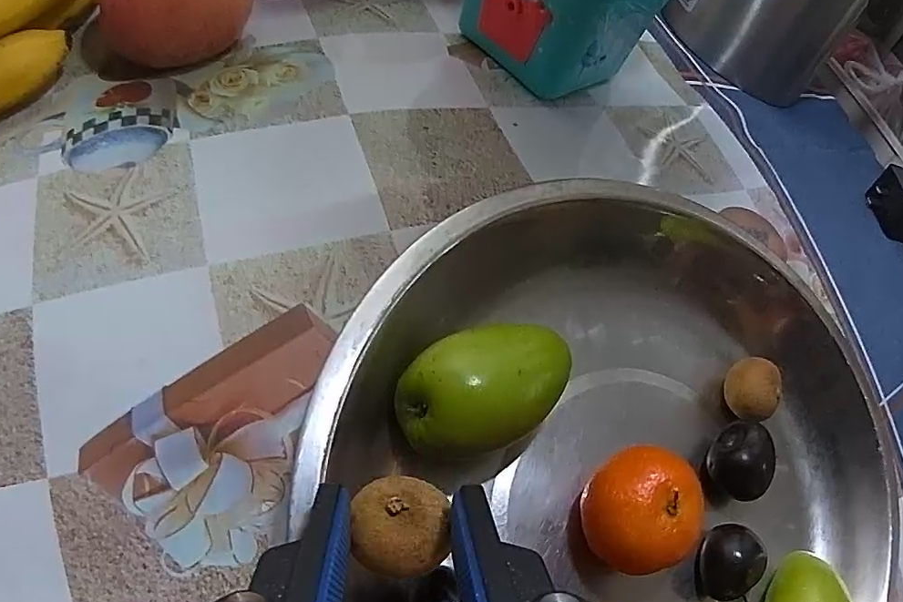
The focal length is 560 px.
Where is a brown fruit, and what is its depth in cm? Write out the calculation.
Pixel: (395, 515)
Endpoints: (400, 475), (400, 577)
Span in pixels = 577 - 475 = 102 px
Physical span ≈ 2.4 cm
Distance from the camera = focal length × physical span / span in pixels = 560 × 2.4 / 102 = 13.2 cm
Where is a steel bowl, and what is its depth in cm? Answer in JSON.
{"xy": [654, 289], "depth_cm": 20.3}
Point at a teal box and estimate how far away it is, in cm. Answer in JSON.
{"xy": [563, 29], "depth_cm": 20.7}
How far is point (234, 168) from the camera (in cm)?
20.3
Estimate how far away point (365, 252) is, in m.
0.20
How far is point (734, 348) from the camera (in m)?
0.20
